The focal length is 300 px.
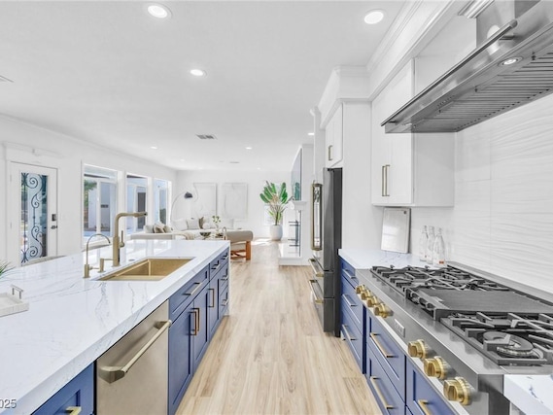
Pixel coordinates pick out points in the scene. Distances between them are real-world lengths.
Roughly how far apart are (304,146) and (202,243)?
3748 millimetres

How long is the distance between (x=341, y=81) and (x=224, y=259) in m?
2.27

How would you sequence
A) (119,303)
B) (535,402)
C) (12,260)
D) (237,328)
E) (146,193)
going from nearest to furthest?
(535,402) < (119,303) < (237,328) < (12,260) < (146,193)

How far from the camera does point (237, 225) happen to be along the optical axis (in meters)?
11.8

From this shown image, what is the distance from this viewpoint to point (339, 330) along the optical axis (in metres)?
2.98

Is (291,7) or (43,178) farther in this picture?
(43,178)

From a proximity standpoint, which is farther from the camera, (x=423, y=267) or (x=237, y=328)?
(x=237, y=328)

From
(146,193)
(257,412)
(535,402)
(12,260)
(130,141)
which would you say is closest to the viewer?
(535,402)

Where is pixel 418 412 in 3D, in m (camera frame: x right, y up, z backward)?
(0.57, -0.82, -1.20)

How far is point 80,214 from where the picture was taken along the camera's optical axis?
6091 millimetres

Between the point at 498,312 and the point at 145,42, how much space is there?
9.26ft

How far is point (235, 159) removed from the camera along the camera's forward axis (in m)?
8.58

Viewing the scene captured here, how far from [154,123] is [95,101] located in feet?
3.62

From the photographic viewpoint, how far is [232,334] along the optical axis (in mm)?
3025

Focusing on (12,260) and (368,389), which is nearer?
(368,389)

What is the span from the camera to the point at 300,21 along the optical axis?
2.11 meters

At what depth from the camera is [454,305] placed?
3.89 feet

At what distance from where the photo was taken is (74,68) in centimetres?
283

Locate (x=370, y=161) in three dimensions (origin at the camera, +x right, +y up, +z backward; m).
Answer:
(0.90, 0.44, -2.86)

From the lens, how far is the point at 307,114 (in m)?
4.25

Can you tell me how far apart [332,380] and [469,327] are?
1573mm

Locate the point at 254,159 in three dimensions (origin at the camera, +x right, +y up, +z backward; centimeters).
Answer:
(-65, 138, -858)

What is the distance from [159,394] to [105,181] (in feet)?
23.8
